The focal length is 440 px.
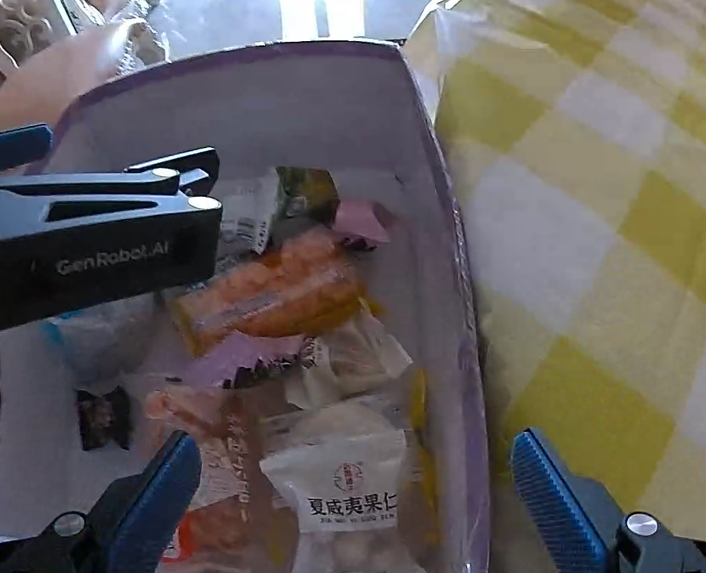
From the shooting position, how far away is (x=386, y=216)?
0.957ft

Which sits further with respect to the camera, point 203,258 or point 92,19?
point 92,19

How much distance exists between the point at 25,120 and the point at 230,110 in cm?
85.7

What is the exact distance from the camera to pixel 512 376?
13.6 cm

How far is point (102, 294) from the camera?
0.094m

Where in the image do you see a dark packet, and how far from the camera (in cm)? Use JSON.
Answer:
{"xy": [105, 416], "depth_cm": 23.8}

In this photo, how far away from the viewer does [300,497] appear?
7.29 inches

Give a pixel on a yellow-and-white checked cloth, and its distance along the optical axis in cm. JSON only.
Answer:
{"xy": [675, 246], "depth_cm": 15.6}

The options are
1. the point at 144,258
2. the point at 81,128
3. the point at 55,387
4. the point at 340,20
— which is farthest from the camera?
the point at 340,20

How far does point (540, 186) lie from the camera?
0.172 m

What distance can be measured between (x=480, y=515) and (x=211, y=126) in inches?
11.62

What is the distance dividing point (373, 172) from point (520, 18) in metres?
0.161

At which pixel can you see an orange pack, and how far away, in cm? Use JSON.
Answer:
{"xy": [278, 295], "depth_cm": 25.0}

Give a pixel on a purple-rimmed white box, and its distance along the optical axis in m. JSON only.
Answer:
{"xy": [286, 54], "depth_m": 0.257}

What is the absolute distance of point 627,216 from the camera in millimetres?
164

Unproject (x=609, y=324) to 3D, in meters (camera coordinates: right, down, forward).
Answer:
(0.095, 0.013, 0.141)

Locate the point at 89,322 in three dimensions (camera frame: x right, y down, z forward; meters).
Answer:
(-0.167, 0.020, 0.240)

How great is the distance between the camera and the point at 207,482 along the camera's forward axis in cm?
20.0

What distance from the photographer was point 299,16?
68.16 inches

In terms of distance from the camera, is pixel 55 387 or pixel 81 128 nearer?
pixel 55 387

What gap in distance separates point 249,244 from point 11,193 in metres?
0.197
